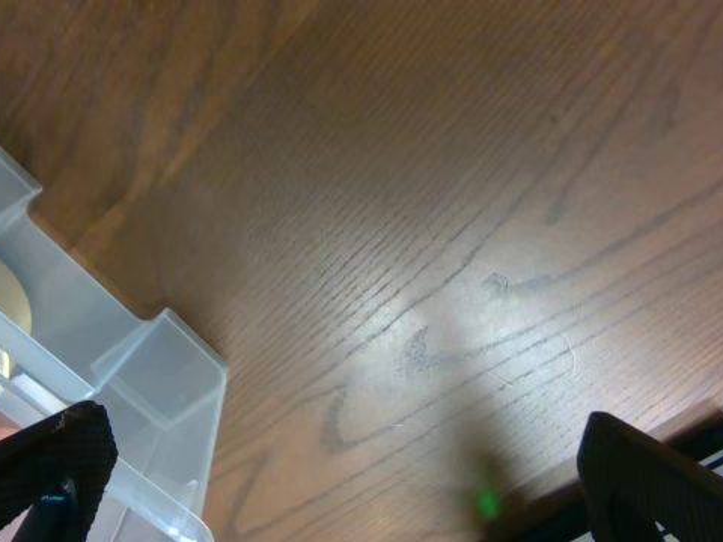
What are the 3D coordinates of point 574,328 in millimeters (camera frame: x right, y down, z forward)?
(139, 38, 327)

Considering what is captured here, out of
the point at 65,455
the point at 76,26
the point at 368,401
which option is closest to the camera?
the point at 65,455

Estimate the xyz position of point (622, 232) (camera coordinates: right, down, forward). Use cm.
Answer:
(15.6, -2.3, 29.7)

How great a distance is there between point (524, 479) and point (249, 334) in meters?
0.244

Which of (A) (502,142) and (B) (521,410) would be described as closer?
(A) (502,142)

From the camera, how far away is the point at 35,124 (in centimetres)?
26.5

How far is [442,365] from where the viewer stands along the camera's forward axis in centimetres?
33.9

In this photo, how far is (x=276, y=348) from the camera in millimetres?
332

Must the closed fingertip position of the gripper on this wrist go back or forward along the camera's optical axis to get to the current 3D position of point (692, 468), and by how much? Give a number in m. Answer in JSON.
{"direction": "back", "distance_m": 0.023}

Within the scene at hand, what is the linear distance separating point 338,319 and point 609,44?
0.710 feet

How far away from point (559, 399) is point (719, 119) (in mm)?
199

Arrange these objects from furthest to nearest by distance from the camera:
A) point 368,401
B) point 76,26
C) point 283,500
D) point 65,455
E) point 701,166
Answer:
point 283,500 > point 368,401 > point 701,166 > point 76,26 > point 65,455

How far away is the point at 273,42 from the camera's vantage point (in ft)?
0.819

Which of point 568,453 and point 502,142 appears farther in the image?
point 568,453

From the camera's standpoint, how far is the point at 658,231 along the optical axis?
297 mm

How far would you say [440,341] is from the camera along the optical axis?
33.0 cm

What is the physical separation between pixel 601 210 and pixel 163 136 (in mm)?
256

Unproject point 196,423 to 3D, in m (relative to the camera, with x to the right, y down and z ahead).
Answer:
(-0.113, 0.105, 0.330)

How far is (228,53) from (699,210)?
281 millimetres

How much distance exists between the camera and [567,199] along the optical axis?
288 millimetres

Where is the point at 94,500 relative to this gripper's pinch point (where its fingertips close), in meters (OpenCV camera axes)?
(-0.045, 0.008, -0.007)

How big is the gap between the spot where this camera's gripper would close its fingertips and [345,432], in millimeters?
284

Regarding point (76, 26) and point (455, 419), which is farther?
point (455, 419)

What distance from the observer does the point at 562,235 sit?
29.8 cm

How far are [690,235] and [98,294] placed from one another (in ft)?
1.214

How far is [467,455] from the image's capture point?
376mm

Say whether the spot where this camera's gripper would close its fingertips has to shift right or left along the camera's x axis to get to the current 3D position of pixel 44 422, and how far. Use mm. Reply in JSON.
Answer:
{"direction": "left", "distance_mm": 48}
